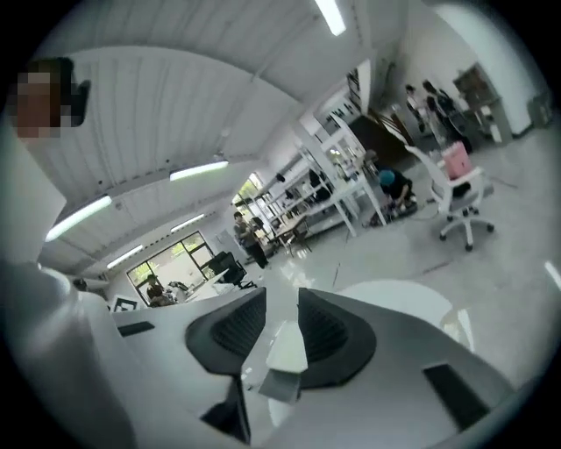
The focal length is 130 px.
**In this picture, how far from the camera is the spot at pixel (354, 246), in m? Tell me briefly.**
The spot at pixel (354, 246) sits 1.84 m from the camera.

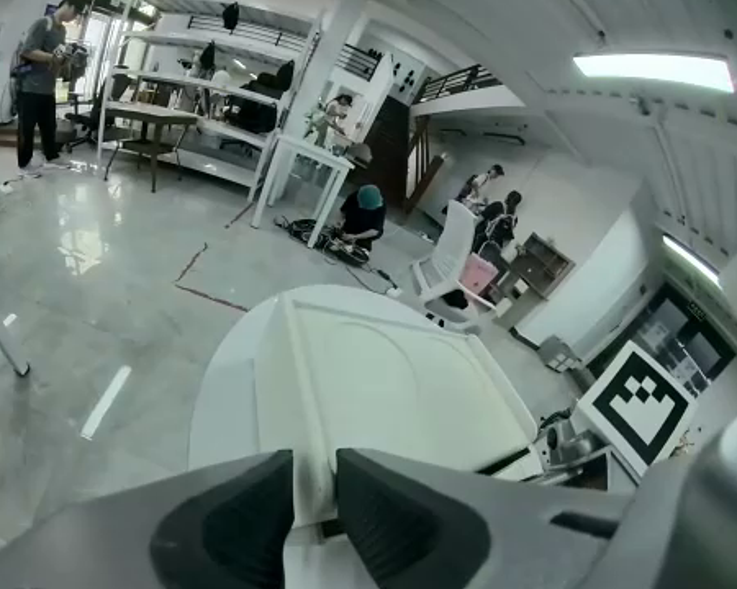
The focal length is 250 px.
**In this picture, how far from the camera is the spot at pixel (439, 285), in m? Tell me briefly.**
The spot at pixel (439, 285) sits 1.33 m from the camera.

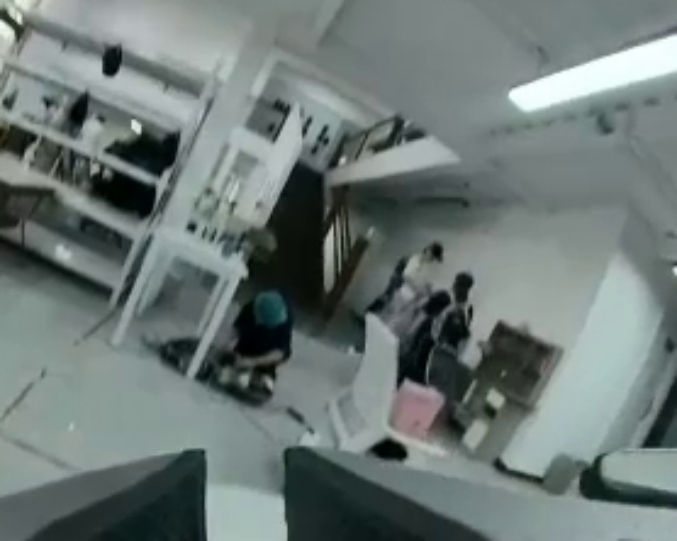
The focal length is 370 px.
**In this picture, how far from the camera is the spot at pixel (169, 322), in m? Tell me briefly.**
The spot at pixel (169, 322) sits 2.79 m from the camera.

